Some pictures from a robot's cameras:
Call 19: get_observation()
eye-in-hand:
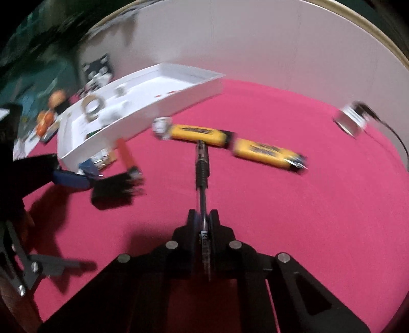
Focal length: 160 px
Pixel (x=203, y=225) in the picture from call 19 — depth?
11.7 cm

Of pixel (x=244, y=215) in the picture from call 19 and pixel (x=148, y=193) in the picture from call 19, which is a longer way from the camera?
pixel (x=148, y=193) in the picture from call 19

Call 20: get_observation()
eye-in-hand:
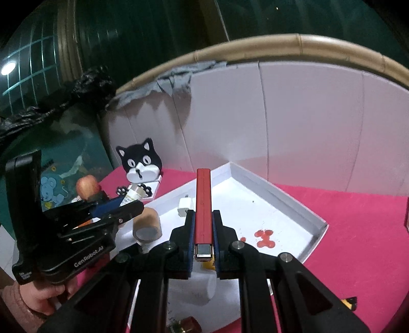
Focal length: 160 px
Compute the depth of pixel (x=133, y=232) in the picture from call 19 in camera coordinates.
12.5 cm

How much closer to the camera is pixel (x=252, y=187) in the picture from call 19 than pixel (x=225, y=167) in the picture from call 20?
20.4 cm

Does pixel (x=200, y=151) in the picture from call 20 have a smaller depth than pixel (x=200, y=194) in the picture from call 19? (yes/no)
no

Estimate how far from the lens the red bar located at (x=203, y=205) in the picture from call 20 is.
11.2 cm

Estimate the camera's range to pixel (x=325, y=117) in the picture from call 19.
22.2 cm

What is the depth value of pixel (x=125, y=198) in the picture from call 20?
17.5 cm

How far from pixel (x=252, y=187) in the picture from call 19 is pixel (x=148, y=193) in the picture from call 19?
10.3 cm

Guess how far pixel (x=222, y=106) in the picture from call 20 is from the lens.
28.5 cm

